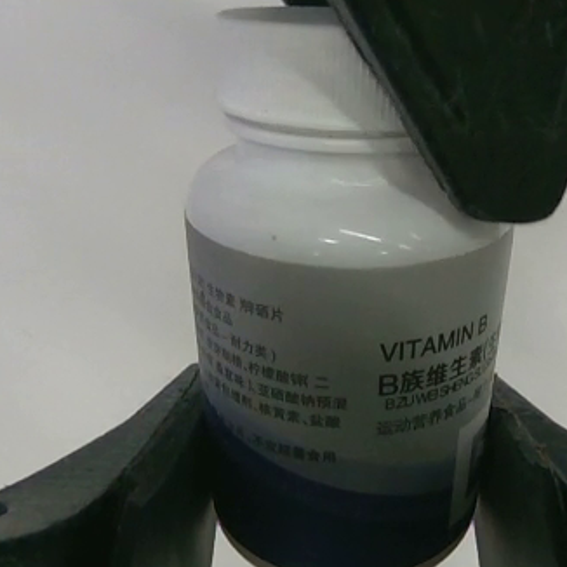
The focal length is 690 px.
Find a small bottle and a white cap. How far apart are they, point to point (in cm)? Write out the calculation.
Small bottle: pixel (350, 289), depth ≈ 8.6 cm
White cap: pixel (296, 72), depth ≈ 8.1 cm
Gap in the image plane ≈ 2.6 cm
Depth gap = 8.6 − 8.1 = 0.5 cm
Distance = √(gap in the image plane² + depth gap²) = √(2.6² + 0.5²) = 2.6 cm
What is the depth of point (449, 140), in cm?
7.5
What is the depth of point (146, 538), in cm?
9.0
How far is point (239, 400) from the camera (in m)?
0.101
